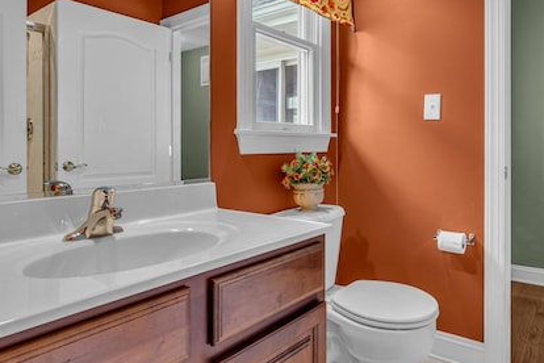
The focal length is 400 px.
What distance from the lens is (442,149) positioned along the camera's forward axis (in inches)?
73.6

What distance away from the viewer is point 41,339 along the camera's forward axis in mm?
625

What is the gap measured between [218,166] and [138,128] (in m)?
0.38

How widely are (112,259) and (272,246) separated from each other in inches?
17.0

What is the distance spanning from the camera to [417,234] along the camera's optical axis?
2.00m

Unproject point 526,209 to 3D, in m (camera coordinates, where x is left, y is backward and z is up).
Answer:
(-1.90, -2.80, -0.21)

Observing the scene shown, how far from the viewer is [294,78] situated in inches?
81.6

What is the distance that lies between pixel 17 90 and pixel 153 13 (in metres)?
0.47

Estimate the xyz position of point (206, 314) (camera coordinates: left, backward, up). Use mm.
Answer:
(127, -859, -269)

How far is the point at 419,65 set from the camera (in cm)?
191

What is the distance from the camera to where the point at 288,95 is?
204 cm

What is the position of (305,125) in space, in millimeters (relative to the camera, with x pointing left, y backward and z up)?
(-185, -2097, 301)

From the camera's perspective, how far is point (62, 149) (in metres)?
1.14

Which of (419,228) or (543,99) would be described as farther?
(543,99)

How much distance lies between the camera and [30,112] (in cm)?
107

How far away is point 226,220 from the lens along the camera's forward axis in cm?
130

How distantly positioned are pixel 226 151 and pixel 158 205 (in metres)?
0.40

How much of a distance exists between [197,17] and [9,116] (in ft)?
2.27

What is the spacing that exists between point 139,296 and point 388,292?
45.7 inches

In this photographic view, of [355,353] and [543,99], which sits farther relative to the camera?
[543,99]

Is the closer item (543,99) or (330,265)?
(330,265)

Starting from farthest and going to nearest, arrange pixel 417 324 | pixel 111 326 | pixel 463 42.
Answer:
pixel 463 42 → pixel 417 324 → pixel 111 326

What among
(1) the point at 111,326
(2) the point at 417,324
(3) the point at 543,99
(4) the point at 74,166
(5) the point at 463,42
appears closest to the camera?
(1) the point at 111,326
